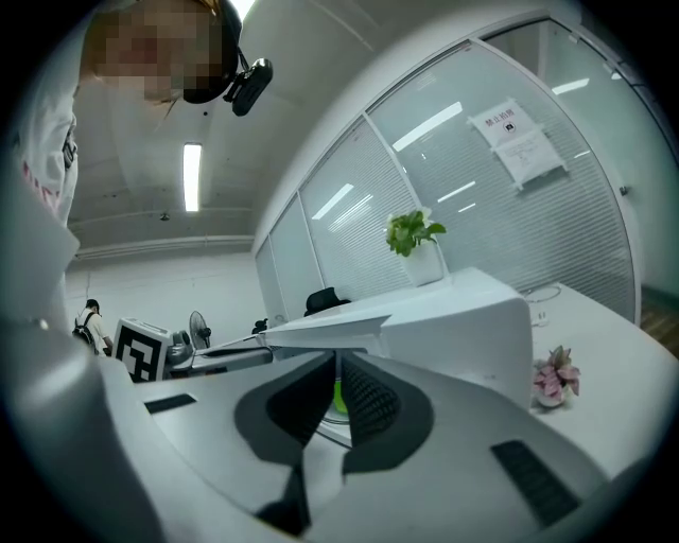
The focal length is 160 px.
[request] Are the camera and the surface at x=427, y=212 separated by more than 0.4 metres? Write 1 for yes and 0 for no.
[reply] 0
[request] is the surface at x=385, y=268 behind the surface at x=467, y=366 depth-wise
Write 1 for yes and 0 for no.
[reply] 1
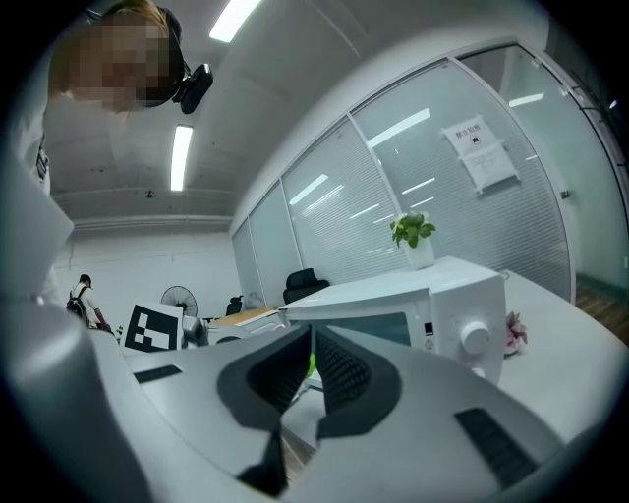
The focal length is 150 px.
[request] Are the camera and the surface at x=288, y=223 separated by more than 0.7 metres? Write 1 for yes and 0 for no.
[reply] 1
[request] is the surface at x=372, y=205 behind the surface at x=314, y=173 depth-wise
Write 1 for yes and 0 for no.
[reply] 0
